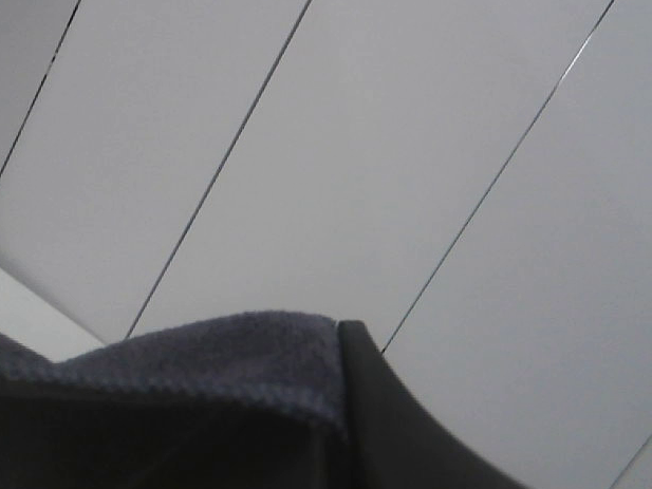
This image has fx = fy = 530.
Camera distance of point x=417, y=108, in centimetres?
It's about 50.4 cm away.
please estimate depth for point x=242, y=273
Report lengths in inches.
Maybe 22.0 in.
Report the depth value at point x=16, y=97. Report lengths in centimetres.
I'd say 53.5 cm.
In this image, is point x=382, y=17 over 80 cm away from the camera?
Nope
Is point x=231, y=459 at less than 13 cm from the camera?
Yep
